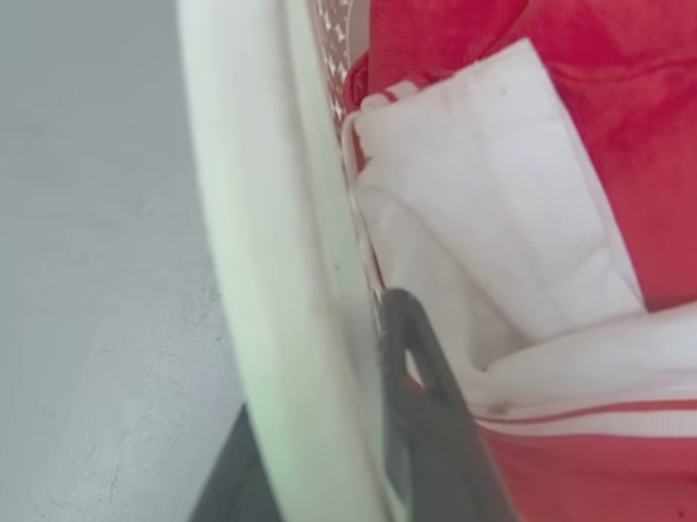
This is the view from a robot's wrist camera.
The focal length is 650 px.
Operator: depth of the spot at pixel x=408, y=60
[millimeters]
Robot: 189 millimeters
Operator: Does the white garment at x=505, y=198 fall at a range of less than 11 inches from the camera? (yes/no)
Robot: yes
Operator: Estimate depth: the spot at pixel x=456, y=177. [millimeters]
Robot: 160 millimeters
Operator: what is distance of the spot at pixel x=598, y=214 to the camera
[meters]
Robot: 0.154 meters
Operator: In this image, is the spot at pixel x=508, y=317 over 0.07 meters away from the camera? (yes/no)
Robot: yes
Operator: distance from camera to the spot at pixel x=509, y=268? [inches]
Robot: 6.4 inches
